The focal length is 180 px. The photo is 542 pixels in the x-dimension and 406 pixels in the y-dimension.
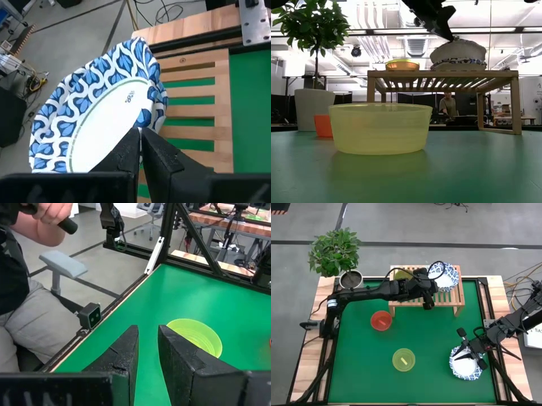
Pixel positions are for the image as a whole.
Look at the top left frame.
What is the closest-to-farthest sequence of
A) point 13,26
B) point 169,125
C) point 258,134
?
1. point 169,125
2. point 258,134
3. point 13,26

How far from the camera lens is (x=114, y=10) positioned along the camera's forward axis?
2.897 meters

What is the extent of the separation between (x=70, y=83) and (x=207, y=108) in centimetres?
18.7

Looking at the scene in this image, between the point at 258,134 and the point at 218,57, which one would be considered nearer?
the point at 218,57

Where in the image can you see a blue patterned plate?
(94, 122)

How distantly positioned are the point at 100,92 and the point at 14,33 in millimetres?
5282

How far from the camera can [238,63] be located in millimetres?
427

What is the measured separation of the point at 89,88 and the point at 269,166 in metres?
0.312

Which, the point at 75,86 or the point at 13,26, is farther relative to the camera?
the point at 13,26

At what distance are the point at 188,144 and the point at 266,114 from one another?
0.225 metres

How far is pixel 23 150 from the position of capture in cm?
211.9

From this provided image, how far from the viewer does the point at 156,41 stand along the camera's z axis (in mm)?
585

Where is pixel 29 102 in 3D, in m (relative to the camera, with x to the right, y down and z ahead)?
(-1.644, 0.013, 2.706)

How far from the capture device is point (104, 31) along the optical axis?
2.700 meters

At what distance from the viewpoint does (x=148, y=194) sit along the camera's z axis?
0.619ft

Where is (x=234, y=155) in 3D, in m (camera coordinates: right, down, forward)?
(0.176, 0.096, 0.335)

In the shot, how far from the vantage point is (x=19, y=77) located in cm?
332.5

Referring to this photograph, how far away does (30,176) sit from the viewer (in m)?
0.034
